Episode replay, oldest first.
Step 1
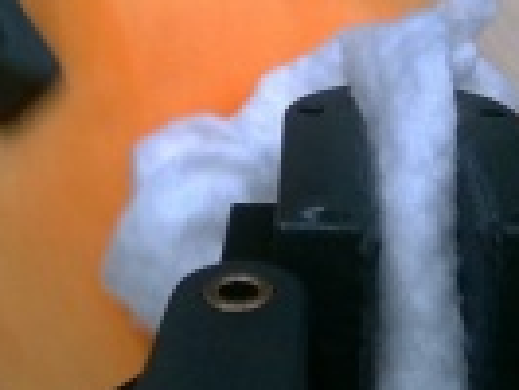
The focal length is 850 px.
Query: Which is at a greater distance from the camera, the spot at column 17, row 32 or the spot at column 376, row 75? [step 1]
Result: The spot at column 17, row 32
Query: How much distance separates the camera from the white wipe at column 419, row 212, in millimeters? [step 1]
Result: 87 millimeters
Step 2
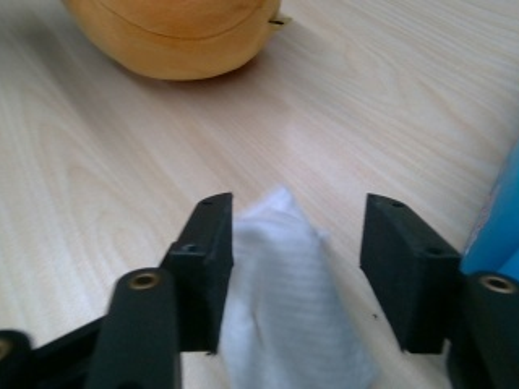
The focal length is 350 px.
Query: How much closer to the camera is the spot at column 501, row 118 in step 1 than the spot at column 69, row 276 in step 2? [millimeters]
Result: 61 millimeters
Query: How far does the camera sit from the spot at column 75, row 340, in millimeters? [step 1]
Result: 103 millimeters
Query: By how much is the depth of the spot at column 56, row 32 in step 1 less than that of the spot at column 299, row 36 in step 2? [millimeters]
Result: 119 millimeters
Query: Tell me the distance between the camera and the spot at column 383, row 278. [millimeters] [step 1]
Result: 85 millimeters
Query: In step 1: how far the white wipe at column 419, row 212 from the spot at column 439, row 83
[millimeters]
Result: 15 millimeters
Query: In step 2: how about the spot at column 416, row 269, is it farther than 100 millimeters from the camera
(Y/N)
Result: N
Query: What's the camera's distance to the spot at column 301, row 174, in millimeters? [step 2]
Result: 175 millimeters
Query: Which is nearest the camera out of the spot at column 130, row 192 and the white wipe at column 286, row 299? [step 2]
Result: The white wipe at column 286, row 299
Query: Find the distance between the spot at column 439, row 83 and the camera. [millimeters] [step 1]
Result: 92 millimeters
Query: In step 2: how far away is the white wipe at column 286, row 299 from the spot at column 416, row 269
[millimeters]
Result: 64 millimeters
